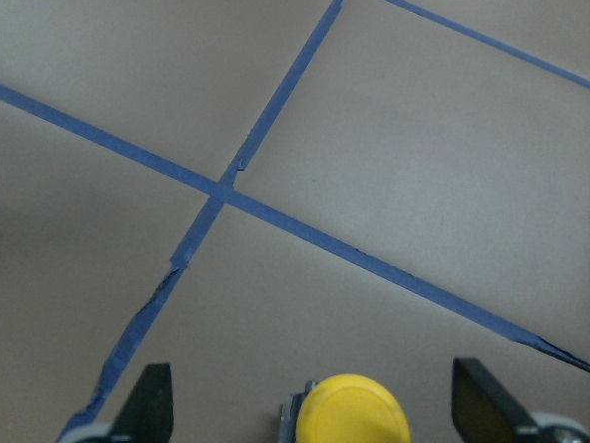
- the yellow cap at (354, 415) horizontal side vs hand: right
